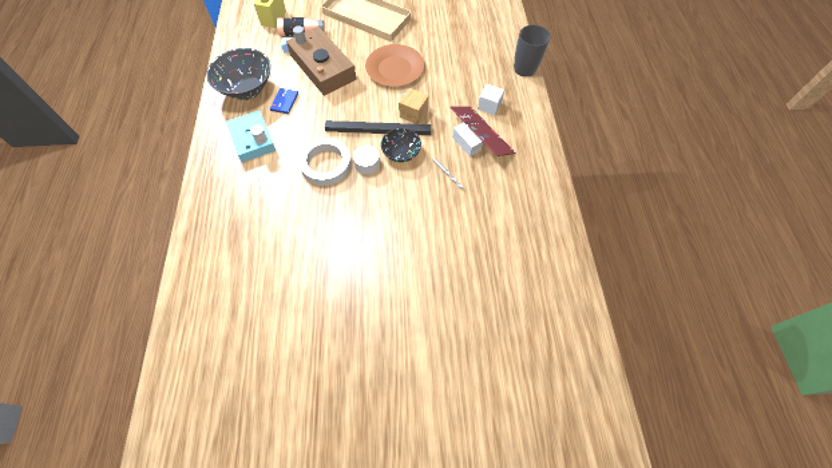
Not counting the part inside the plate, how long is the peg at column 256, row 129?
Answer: 3.3 centimetres
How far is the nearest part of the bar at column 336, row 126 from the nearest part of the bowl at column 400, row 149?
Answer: 1.0 centimetres
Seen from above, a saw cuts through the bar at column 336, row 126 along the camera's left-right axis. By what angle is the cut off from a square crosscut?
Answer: 88 deg
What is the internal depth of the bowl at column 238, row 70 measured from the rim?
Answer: 5.4 centimetres
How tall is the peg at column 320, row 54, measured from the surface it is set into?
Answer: 0.9 centimetres
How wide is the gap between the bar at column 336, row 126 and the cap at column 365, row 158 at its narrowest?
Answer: 5.8 centimetres
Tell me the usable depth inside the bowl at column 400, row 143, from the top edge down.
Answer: 2.7 centimetres
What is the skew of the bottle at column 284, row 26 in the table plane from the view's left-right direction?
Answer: 3 deg
